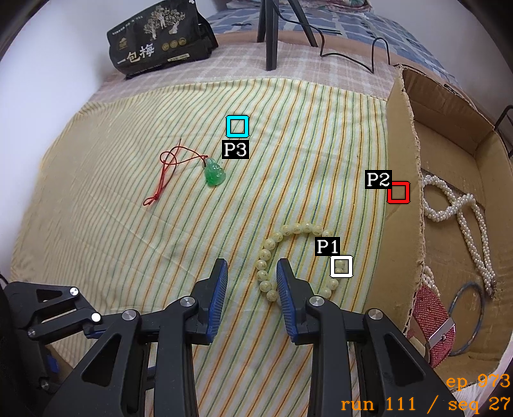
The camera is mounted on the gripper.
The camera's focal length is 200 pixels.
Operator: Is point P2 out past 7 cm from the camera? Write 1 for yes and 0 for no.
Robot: 1
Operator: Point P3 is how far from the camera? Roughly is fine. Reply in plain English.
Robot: 18 cm from the camera.
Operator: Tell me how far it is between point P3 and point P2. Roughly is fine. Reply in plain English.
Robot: Approximately 15 cm.
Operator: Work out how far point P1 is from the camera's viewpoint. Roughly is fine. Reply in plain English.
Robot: 12 cm from the camera.
